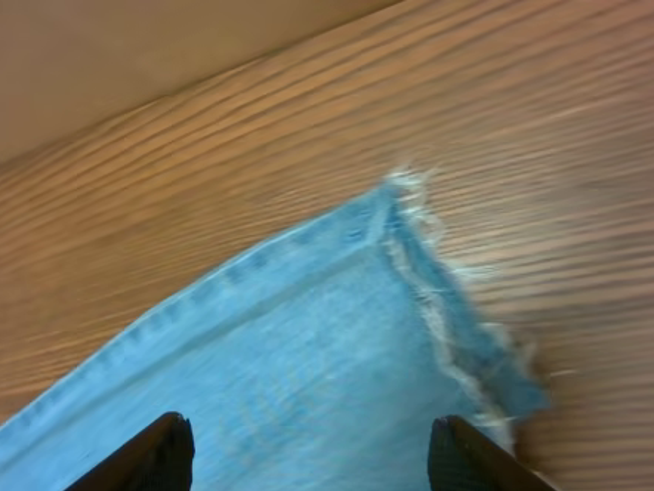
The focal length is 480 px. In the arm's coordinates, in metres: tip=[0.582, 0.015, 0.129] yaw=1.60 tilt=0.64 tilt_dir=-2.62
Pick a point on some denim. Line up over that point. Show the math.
Denim: at (321, 346)
Where the gripper would land: (409, 375)
Offset right in the picture ~ -0.043 m
Offset up in the picture ~ 0.012 m
Picture right, in the arm's axes = (cos(yaw), sin(yaw)) = (cos(1.60), sin(1.60)) = (-0.029, 1.000)
Picture up, in the arm's axes = (-sin(yaw), cos(yaw)) = (-1.000, -0.029)
Move = offset right * picture right + offset up * picture up = -0.043 * (-0.029, 1.000) + 0.012 * (-1.000, -0.029) = (-0.011, -0.043) m
New position = tip + move = (0.582, 0.015) + (-0.011, -0.043) = (0.571, -0.028) m
Distance to move = sqrt((-0.011)**2 + (-0.043)**2) = 0.044 m
Already lined up (within 0.02 m)? 0.044 >= 0.02, so no
